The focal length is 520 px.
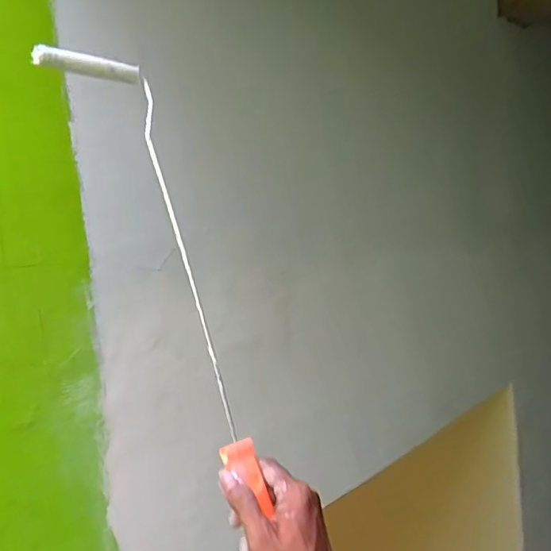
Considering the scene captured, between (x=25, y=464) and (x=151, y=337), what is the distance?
0.243m

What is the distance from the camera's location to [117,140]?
29.23 inches

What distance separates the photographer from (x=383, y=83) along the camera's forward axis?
143.6 centimetres

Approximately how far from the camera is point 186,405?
0.855 metres

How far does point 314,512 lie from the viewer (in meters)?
0.453

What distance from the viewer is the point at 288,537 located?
0.430 metres

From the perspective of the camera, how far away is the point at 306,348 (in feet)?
4.032

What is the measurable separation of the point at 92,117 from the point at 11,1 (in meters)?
0.160

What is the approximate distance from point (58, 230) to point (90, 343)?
0.168 meters

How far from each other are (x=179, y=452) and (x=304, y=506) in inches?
18.00

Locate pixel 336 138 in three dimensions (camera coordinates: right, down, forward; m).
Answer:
(0.151, -0.340, 1.295)

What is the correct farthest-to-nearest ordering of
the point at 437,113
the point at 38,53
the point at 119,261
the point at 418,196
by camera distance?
the point at 418,196
the point at 437,113
the point at 119,261
the point at 38,53

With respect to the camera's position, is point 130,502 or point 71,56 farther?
point 130,502

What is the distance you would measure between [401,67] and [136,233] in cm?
96.4

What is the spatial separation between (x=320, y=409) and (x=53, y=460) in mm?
672

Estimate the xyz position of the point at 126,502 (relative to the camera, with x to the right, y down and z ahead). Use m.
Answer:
(-0.237, 0.361, 0.830)

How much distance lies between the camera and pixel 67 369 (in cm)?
73.1

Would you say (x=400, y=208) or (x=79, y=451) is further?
(x=400, y=208)

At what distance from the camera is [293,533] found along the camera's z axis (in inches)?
17.03

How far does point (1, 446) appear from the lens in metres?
0.679

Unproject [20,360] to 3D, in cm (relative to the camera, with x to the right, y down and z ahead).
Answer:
(-33.6, 11.1, 68.6)

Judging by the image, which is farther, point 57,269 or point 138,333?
point 138,333

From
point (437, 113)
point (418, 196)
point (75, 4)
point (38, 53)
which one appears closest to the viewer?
point (38, 53)
